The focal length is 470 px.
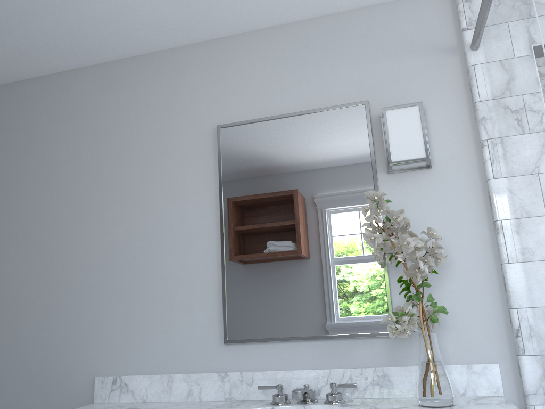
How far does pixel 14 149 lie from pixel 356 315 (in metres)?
1.97

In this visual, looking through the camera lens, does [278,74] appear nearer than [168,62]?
Yes

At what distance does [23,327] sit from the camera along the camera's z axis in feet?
7.41

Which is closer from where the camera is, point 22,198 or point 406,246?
point 406,246

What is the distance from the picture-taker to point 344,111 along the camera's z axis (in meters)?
2.04

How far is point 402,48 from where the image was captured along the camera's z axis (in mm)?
2066

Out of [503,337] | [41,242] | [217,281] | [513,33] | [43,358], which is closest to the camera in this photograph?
[503,337]

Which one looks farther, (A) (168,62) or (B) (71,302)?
(A) (168,62)

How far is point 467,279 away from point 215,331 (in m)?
1.04

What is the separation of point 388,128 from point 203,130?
862mm

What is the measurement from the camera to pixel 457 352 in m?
1.75

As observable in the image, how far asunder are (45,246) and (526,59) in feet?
12.5

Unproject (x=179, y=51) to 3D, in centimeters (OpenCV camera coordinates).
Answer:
(-47, -77, 237)

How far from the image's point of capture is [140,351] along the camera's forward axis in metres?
2.08

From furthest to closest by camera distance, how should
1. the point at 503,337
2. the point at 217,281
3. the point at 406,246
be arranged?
the point at 217,281, the point at 503,337, the point at 406,246

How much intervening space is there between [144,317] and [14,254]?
2.65 ft

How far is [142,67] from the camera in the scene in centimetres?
241

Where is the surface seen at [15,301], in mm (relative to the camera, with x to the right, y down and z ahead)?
(-1257, 472, 2306)

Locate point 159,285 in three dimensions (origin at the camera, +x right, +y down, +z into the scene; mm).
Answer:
(-506, 365, 2121)

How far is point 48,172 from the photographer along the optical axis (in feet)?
7.95

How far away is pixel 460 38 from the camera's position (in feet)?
6.58

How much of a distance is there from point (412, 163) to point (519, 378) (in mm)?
865

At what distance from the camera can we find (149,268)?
2155mm
